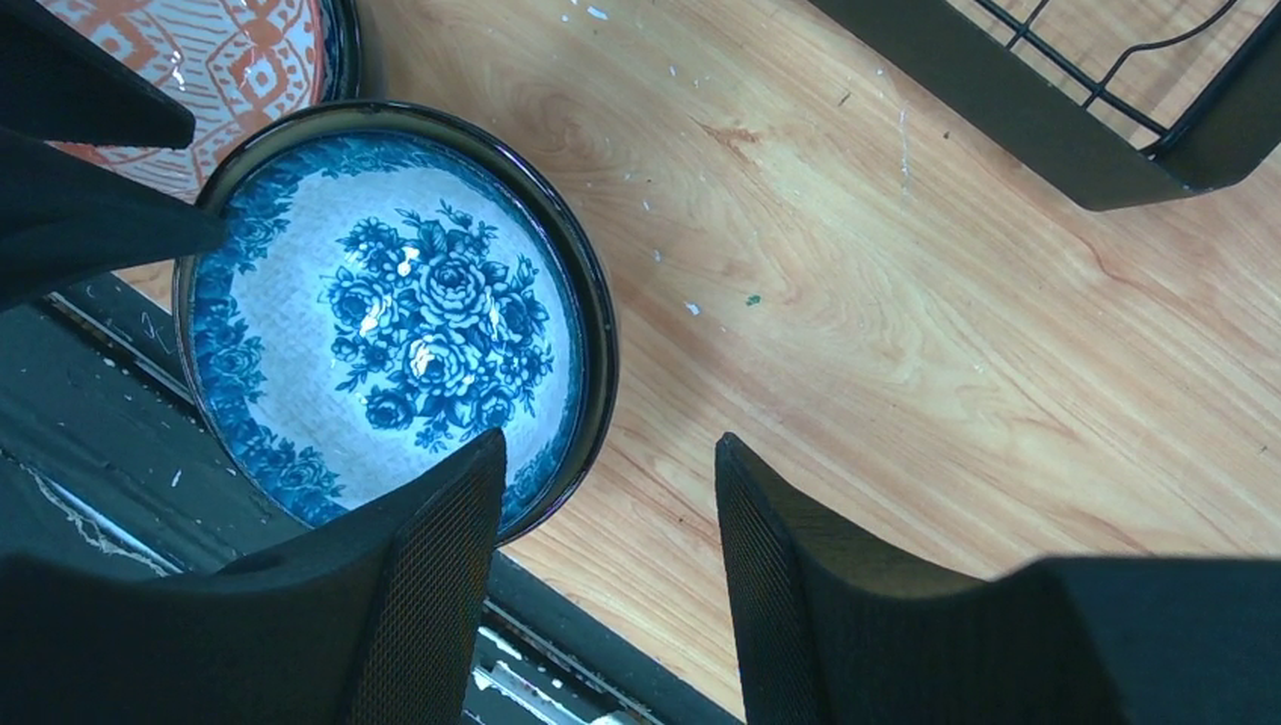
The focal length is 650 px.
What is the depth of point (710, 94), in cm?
26.2
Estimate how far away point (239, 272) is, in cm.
18.6
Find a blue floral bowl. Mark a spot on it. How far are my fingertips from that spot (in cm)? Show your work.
Where the fingertips would meet: at (608, 444), depth ≈ 14.9 cm
Blue floral bowl: at (393, 316), depth ≈ 21.0 cm
Ahead = object depth - fingertip depth = 21.0 - 14.9 = 6.1 cm
Right of the fingertips ≈ -7.2 cm
Down from the fingertips ≈ -3.3 cm
Total distance = √(ahead² + right² + down²) = √(6.1² + (-7.2)² + (-3.3)²) = 10.0 cm
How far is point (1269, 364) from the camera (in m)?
0.261
